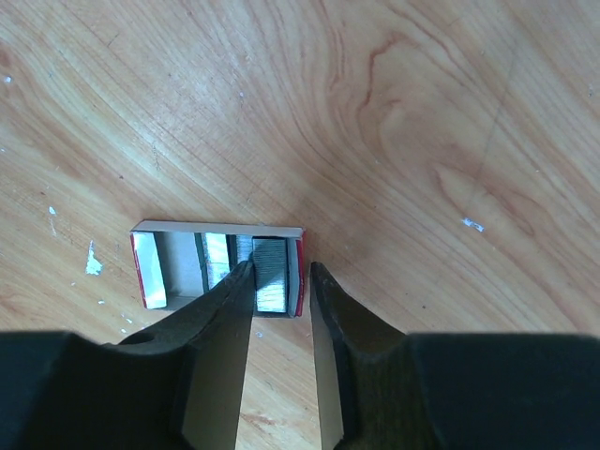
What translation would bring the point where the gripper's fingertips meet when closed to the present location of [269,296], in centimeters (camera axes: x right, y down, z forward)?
(-0.5, 1.1, 0.1)

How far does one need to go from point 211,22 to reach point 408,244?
0.105 metres

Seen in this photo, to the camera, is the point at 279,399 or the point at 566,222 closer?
the point at 566,222

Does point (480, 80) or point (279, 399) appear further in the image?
point (279, 399)

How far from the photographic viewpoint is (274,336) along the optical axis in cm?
16.9

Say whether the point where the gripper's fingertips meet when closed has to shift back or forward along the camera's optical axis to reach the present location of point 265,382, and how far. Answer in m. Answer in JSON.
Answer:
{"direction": "forward", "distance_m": 0.033}

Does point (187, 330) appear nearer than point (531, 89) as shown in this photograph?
Yes

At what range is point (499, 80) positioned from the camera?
0.376 feet

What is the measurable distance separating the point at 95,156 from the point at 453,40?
13.3 centimetres

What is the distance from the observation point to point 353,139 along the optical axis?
0.127 m

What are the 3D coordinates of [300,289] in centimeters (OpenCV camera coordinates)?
(0.1, 2.7, 14.7)

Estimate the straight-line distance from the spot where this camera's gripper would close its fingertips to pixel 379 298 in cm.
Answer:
4.3

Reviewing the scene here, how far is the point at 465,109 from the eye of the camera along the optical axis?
119 millimetres

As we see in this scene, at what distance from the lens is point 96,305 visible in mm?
172

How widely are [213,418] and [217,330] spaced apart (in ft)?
0.060

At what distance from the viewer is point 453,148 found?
0.125 metres

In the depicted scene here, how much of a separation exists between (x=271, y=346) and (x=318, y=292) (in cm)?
7.3

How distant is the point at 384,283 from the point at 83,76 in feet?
0.450

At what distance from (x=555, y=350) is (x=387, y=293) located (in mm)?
122

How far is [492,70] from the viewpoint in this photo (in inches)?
4.48

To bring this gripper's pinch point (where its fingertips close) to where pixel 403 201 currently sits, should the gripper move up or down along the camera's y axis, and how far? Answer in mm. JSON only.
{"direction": "up", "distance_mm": 28}

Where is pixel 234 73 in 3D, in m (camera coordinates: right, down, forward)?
(-0.021, -0.050, 0.122)

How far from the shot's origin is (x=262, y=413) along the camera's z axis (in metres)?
0.193

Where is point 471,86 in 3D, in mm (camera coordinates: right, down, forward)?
(56, -44, 116)

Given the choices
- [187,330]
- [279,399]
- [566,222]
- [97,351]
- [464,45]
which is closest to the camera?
[97,351]

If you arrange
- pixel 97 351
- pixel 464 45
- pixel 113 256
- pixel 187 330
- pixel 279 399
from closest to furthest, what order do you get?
pixel 97 351, pixel 187 330, pixel 464 45, pixel 113 256, pixel 279 399

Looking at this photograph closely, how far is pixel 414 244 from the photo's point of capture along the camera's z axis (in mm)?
142
